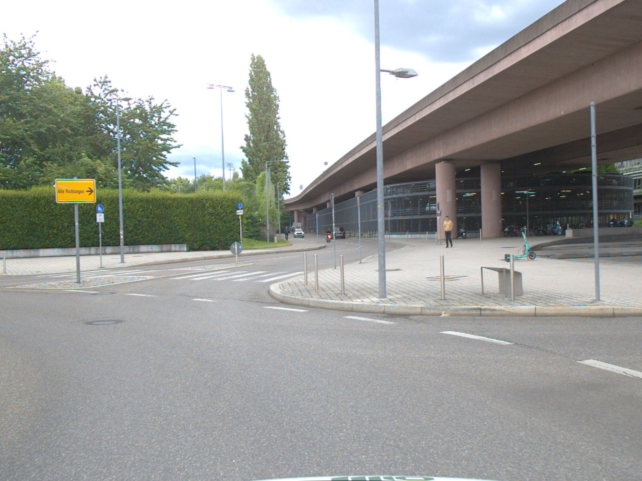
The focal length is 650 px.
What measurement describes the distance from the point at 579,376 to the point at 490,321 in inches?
174

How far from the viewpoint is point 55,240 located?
40.9 meters

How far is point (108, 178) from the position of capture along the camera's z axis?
44.6m

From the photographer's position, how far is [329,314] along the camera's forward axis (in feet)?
43.7

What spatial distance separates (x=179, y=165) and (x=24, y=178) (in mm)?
10866

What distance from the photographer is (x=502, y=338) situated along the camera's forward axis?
9.58m

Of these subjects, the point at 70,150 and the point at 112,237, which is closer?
the point at 112,237

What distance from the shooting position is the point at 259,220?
222 feet

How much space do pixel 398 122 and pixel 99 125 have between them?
2856cm

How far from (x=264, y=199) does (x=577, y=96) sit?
3730 cm

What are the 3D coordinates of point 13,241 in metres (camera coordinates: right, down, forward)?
(-18.51, 0.07, 39.82)

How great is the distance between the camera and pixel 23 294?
20.2 meters

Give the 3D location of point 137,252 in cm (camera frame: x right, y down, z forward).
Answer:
(-1205, 75, 4327)

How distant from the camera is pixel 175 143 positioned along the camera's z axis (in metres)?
49.7

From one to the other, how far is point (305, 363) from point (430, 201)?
224ft

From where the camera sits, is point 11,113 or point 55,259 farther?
point 11,113

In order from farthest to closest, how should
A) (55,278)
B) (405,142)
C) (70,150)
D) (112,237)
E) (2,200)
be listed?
(405,142), (70,150), (112,237), (2,200), (55,278)

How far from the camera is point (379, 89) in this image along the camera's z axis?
1454 cm

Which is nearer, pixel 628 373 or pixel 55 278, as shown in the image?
pixel 628 373

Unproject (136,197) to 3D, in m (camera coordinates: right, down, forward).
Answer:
(-12.21, -2.72, 43.40)

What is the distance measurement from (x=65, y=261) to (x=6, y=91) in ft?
52.8

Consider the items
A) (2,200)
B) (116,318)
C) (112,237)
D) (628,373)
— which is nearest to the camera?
(628,373)

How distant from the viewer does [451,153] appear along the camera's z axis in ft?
199
